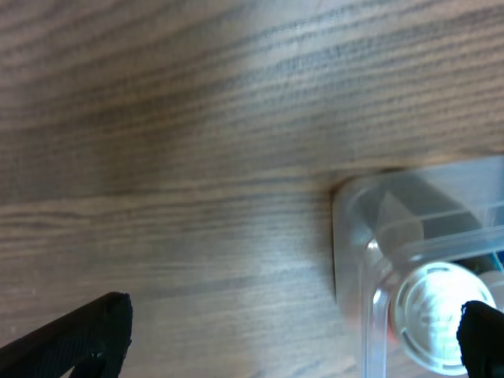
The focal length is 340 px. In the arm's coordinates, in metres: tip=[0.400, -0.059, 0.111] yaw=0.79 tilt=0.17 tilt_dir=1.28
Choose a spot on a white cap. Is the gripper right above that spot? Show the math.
White cap: at (443, 307)
Going straight down, the gripper lands at: (262, 174)
Error right in the picture ≈ 0.052 m
Error up in the picture ≈ -0.009 m
Picture right, in the arm's axes = (cos(yaw), sin(yaw)) = (cos(0.79), sin(0.79)) = (0.704, 0.710)
Picture up, in the arm's axes = (-sin(yaw), cos(yaw)) = (-0.710, 0.704)
Move = error right * picture right + error up * picture up = 0.052 * (0.704, 0.710) + (-0.009) * (-0.710, 0.704) = (0.043, 0.031) m
Target = tip + move = (0.400, -0.059) + (0.043, 0.031) = (0.443, -0.028) m
Length of the move = sqrt(0.043^2 + 0.031^2) = 0.053 m
Lined up (within 0.02 m)? 0.053 >= 0.02, so no
